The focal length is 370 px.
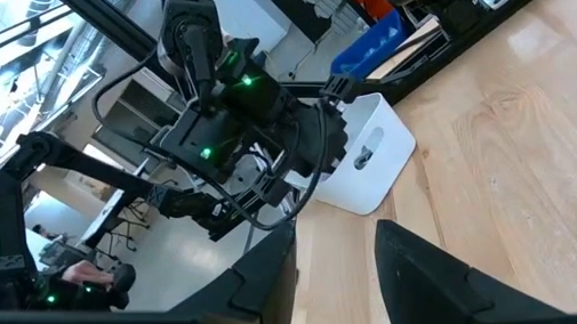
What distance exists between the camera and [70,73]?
15.231 ft

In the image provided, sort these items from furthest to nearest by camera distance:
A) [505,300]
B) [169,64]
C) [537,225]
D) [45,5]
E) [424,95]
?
[45,5] → [424,95] → [169,64] → [537,225] → [505,300]

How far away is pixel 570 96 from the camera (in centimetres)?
33.2

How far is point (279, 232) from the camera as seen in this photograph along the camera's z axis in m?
0.096

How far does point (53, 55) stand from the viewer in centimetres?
451.9

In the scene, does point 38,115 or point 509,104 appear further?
point 38,115

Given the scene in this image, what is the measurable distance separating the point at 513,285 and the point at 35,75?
5334 millimetres

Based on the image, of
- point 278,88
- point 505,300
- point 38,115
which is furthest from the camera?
point 38,115

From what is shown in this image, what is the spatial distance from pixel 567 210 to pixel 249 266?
0.294 meters

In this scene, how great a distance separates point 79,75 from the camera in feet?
15.386

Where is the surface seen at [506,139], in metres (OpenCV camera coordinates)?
(0.216, -0.022, 0.360)

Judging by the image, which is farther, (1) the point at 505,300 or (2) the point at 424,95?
(2) the point at 424,95

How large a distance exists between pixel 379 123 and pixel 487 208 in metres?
0.157

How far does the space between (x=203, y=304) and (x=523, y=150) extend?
0.362m

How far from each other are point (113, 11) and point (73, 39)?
486.8 centimetres

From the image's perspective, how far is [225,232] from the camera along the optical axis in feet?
2.659

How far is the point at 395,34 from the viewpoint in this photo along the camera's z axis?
2163mm

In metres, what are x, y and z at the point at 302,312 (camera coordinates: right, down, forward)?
(0.017, 0.182, 0.442)

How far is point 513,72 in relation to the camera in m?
0.413

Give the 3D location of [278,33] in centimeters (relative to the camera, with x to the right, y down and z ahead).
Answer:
(-13.0, -167.7, 489.0)

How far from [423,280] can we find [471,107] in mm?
419

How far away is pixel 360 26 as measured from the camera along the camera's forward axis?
8.754 feet

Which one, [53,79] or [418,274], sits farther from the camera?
[53,79]
